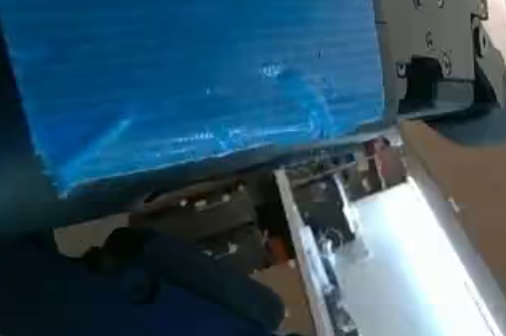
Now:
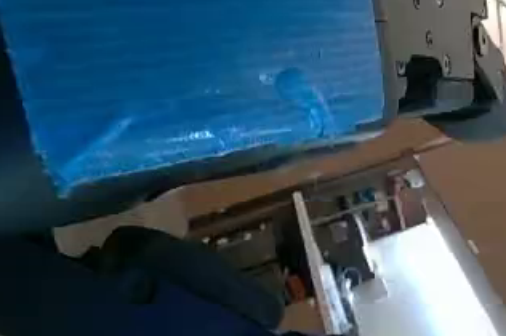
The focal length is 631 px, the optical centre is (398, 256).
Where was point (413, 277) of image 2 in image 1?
[395, 237]
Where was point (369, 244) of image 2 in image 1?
[349, 204]
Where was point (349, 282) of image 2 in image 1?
[330, 243]
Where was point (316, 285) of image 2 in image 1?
[296, 248]
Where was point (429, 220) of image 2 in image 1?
[410, 178]
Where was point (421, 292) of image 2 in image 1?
[403, 252]
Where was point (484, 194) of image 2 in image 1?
[465, 152]
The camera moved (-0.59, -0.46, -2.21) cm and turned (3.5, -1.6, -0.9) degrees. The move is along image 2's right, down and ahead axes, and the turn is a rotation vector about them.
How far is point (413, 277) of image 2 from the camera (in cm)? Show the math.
Same point in image 1: (395, 237)
Lens distortion: small
Without the rotation = (395, 237) rotated by (-3.5, 1.6, 0.9) degrees = (413, 276)
Shift in y = 276 - 277 = -1 px, too small to triangulate
Depth ≈ 318.0 cm
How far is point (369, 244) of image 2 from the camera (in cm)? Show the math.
Same point in image 1: (349, 204)
Lens distortion: small
Without the rotation = (349, 204) rotated by (-3.5, 1.6, 0.9) degrees = (367, 242)
Shift in x = 367 - 369 = -2 px, too small to triangulate
Depth ≈ 348.6 cm
